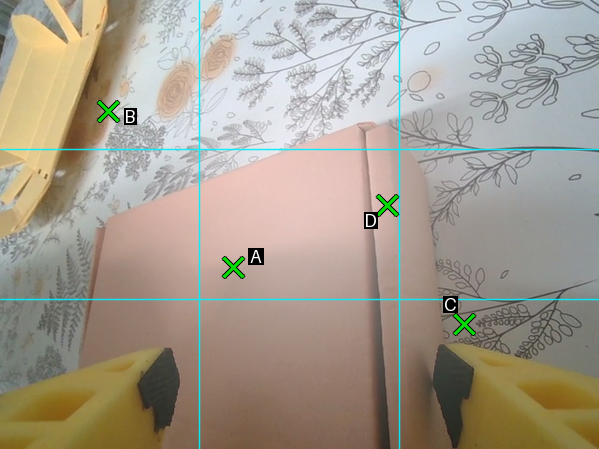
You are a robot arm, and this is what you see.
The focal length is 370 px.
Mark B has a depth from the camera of 12.0 inches.
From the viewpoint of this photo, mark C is 4.5 inches away.
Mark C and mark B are 12.4 inches apart.
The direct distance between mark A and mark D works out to 2.1 inches.
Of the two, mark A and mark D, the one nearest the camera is mark D.
